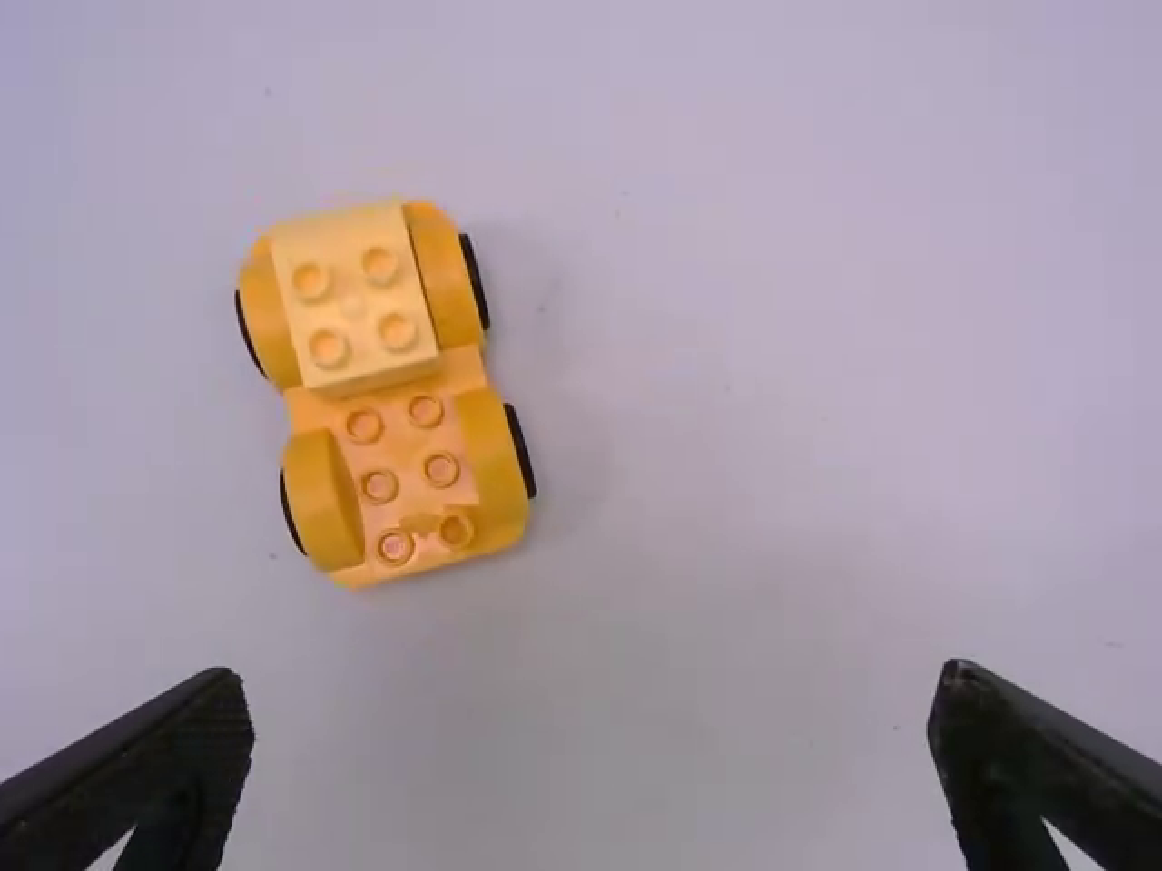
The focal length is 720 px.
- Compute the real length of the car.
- Roughly 9.1 centimeters at its longest.
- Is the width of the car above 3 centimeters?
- Yes
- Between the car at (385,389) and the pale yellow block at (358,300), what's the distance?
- Around 2.6 centimeters, point to point.
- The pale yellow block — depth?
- Maybe 16.5 centimeters.
